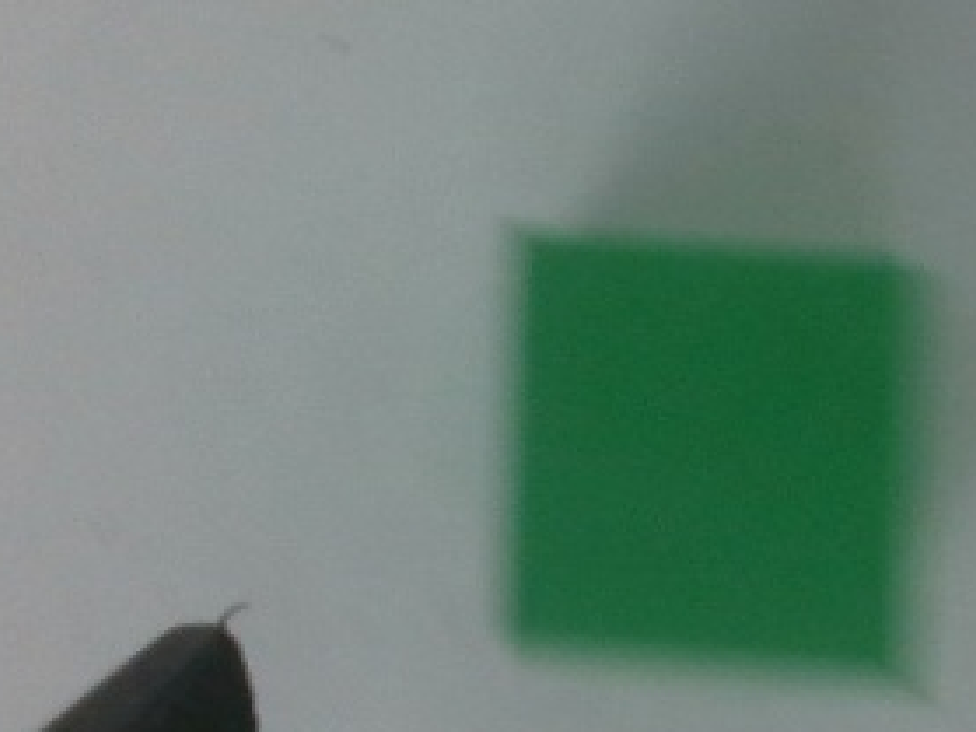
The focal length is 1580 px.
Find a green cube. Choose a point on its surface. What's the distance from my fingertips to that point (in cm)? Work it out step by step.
Where the fingertips would meet: pixel (756, 711), depth: about 11.9 cm
Green cube: pixel (715, 358), depth: about 22.5 cm
Forward = object depth - fingertip depth = 22.5 - 11.9 = 10.6 cm
Right of the fingertips: about -0.2 cm
Down from the fingertips: about -2.4 cm
Distance = sqrt(forward^2 + right^2 + down^2) = sqrt(10.6^2 + (-0.2)^2 + (-2.4)^2) = 10.9 cm
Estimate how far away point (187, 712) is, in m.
0.103
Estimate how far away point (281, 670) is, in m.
0.240
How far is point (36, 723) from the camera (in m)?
0.243
